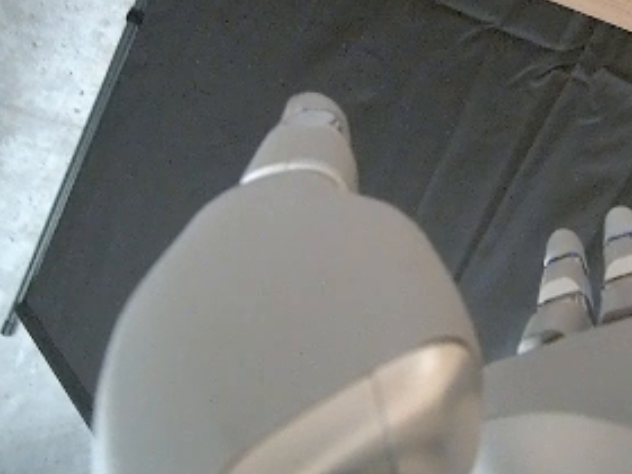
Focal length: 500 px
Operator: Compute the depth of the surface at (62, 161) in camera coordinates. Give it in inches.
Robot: 46.3
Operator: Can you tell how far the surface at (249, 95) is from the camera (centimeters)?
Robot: 79.7
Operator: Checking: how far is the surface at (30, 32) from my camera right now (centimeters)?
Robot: 103.0
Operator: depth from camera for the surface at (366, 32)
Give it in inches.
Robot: 26.1
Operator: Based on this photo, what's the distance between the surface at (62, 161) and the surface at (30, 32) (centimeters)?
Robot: 23.5
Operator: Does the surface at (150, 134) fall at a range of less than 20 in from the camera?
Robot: No.
